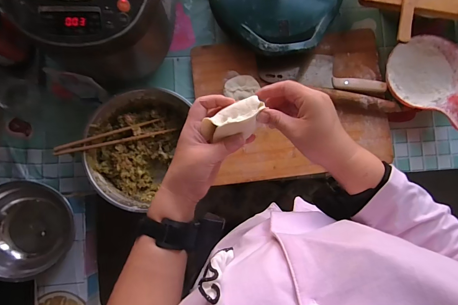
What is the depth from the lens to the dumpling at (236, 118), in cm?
35.4
